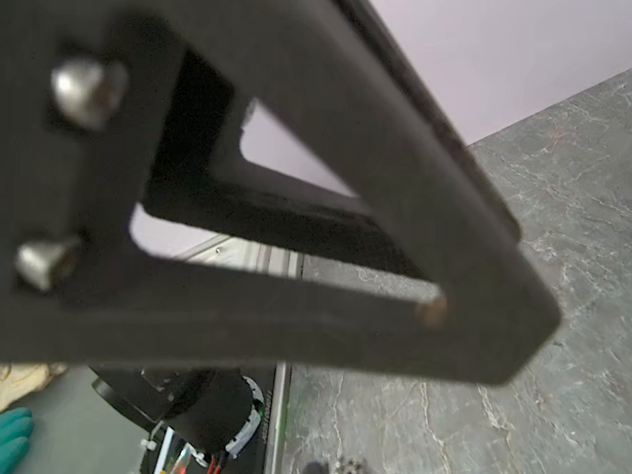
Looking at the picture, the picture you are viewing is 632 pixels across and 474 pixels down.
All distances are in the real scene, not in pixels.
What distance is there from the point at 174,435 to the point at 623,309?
1.174 feet

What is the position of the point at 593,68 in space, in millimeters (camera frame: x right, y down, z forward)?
(312, -176, 515)

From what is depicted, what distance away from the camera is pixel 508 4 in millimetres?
484

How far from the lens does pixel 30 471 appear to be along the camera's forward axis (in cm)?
51.1

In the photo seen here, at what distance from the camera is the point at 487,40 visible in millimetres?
505

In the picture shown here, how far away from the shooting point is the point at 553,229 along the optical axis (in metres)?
0.373

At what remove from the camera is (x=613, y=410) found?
26.0cm

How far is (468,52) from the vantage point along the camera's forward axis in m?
0.513

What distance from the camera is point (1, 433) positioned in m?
0.544

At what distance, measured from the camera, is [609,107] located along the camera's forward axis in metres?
0.440

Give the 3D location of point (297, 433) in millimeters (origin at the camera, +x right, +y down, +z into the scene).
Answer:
(-14, 141, 365)

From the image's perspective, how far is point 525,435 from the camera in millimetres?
276

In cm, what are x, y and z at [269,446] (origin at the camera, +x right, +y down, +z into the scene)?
(-3.5, 15.0, 36.7)

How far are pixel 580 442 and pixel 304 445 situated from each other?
186 millimetres
